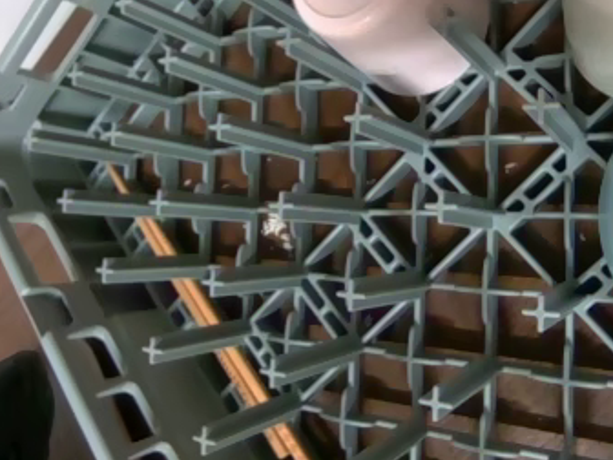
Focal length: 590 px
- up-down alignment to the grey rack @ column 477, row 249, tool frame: Down 8.5 cm.
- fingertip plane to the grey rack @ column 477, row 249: 19.0 cm.
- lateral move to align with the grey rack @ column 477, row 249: Right 7.3 cm.
